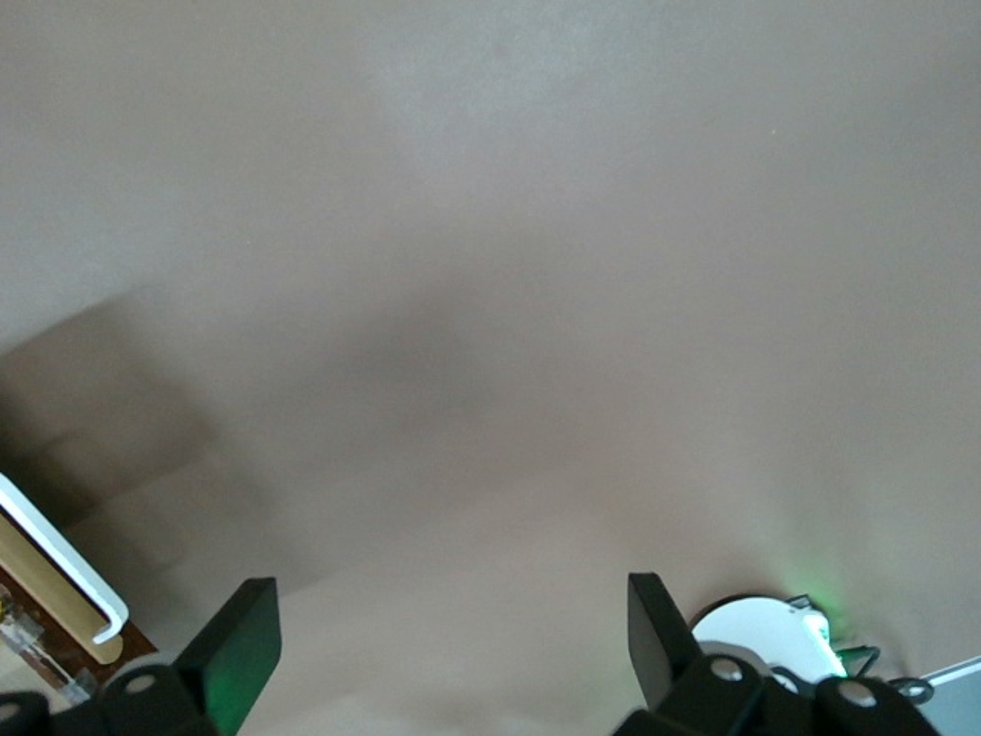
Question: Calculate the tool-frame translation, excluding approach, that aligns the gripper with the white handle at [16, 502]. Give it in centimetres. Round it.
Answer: left: 34 cm / down: 7 cm

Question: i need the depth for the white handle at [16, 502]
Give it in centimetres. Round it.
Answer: 43 cm

